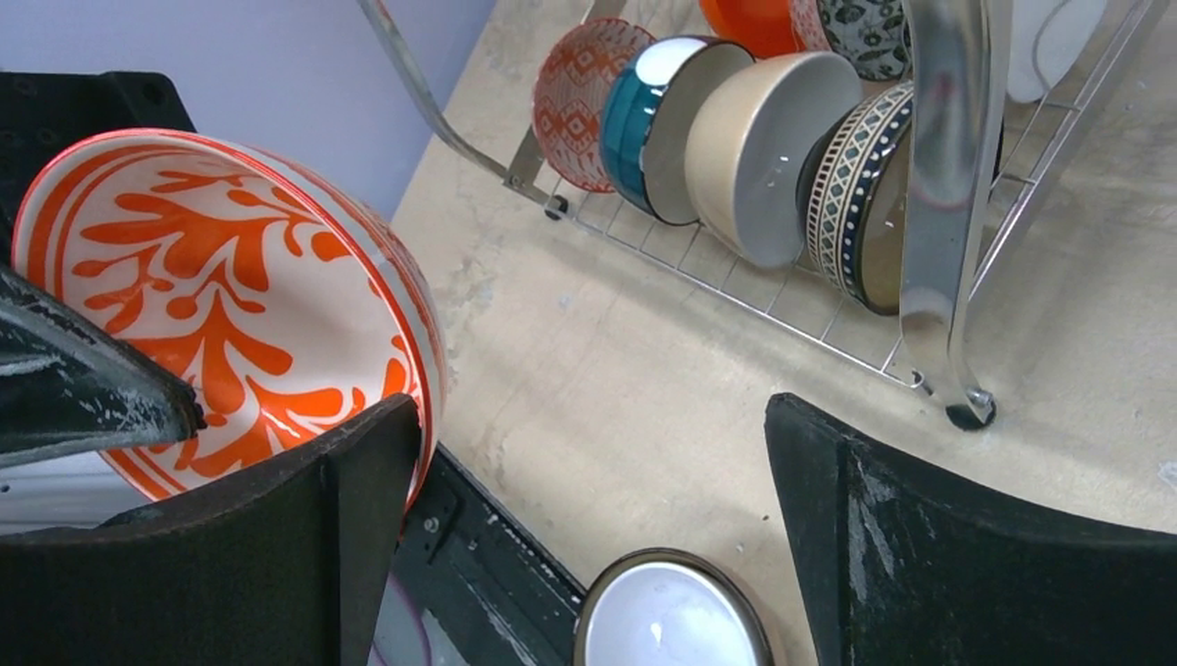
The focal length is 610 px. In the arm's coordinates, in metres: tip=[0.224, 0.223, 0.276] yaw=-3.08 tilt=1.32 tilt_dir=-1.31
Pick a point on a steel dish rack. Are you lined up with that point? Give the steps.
Steel dish rack: pixel (958, 249)
Spot straight below the gripper: (882, 495)
Offset right in the picture ~ 0.077 m
Offset up in the picture ~ 0.050 m
Picture right, in the arm's axes = (cos(yaw), sin(yaw)) = (cos(-3.08), sin(-3.08)) = (-0.998, -0.062)
Picture up, in the arm's axes = (-sin(yaw), cos(yaw)) = (0.062, -0.998)
Move = offset right * picture right + offset up * picture up = 0.077 * (-0.998, -0.062) + 0.050 * (0.062, -0.998) = (-0.074, -0.055) m
Goal = tip + move = (0.224, 0.223) + (-0.074, -0.055) = (0.150, 0.168) m
Distance to move = sqrt((-0.074)**2 + (-0.055)**2) = 0.092 m
Lined up (within 0.02 m)? 0.092 >= 0.02, so no
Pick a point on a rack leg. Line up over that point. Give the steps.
Rack leg: pixel (962, 128)
Spot straight below the gripper: (882, 495)
Offset right in the picture ~ 0.087 m
Offset up in the picture ~ 0.066 m
Picture right, in the arm's axes = (cos(yaw), sin(yaw)) = (cos(-3.08), sin(-3.08)) = (-0.998, -0.062)
Picture up, in the arm's axes = (-sin(yaw), cos(yaw)) = (0.062, -0.998)
Move = offset right * picture right + offset up * picture up = 0.087 * (-0.998, -0.062) + 0.066 * (0.062, -0.998) = (-0.083, -0.071) m
Goal = tip + move = (0.224, 0.223) + (-0.083, -0.071) = (0.141, 0.152) m
Distance to move = sqrt((-0.083)**2 + (-0.071)**2) = 0.109 m
Lined up to begin with (within 0.02 m)? 0.109 >= 0.02, so no
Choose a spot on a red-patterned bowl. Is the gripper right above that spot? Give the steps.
Red-patterned bowl: pixel (586, 61)
Spot straight below the gripper: (882, 495)
Offset right in the picture ~ -0.103 m
Offset up in the picture ~ 0.271 m
Picture right, in the arm's axes = (cos(yaw), sin(yaw)) = (cos(-3.08), sin(-3.08)) = (-0.998, -0.062)
Picture up, in the arm's axes = (-sin(yaw), cos(yaw)) = (0.062, -0.998)
Move = offset right * picture right + offset up * picture up = -0.103 * (-0.998, -0.062) + 0.271 * (0.062, -0.998) = (0.120, -0.264) m
Goal = tip + move = (0.224, 0.223) + (0.120, -0.264) = (0.344, -0.041) m
Distance to move = sqrt(0.120**2 + (-0.264)**2) = 0.290 m
Lined up (within 0.02 m)? 0.290 >= 0.02, so no
